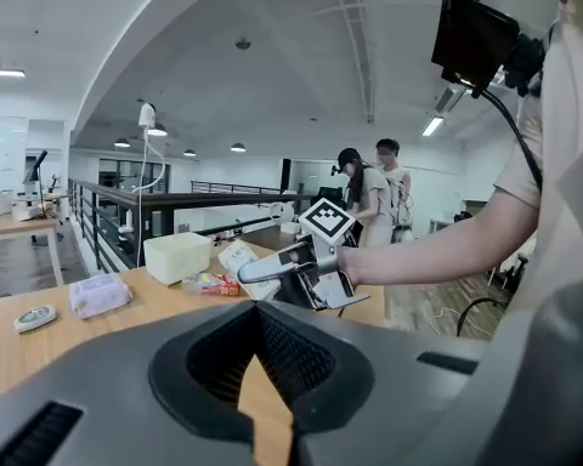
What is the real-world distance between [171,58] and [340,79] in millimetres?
3169

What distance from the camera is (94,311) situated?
0.270 meters

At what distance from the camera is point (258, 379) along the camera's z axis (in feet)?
0.965

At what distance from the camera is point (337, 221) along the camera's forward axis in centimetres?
27.7

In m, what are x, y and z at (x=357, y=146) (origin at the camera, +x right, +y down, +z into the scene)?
(1.976, -2.422, 4.907)

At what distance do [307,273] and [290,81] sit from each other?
13.434ft

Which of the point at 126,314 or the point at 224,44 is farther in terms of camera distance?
the point at 224,44

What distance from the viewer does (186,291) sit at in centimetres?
48.6

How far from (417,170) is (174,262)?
5.868 m

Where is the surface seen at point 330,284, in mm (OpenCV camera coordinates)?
(55, 71, 255)

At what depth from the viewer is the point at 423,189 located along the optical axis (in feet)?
15.131

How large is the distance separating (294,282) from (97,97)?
10.017 ft

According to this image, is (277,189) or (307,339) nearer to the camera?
(307,339)

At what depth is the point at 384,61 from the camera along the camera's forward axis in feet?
7.202

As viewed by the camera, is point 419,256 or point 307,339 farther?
point 419,256

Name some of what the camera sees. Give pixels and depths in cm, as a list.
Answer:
- carton (235, 259): 27.3 cm

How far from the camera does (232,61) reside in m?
2.223

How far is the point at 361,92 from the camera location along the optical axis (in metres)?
3.319
